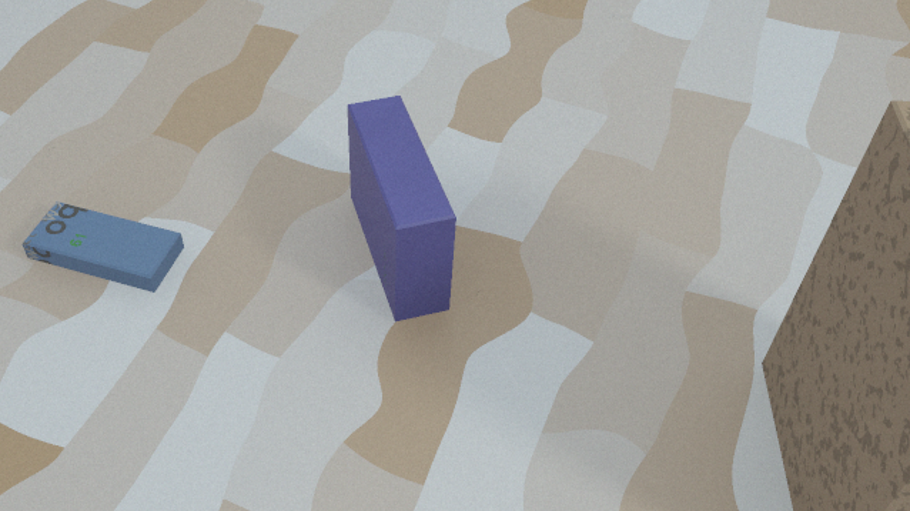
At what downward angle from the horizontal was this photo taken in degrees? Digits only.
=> 48
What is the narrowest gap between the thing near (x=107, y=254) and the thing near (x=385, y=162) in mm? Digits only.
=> 64
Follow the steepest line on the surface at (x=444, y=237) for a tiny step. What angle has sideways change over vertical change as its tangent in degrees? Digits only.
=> 0
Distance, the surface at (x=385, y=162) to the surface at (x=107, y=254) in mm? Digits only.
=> 104
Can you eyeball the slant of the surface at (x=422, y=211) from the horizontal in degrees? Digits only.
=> 0
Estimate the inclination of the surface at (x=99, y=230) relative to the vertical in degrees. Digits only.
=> 90
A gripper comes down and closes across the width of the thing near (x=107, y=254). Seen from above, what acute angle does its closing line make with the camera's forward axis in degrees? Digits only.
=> 15
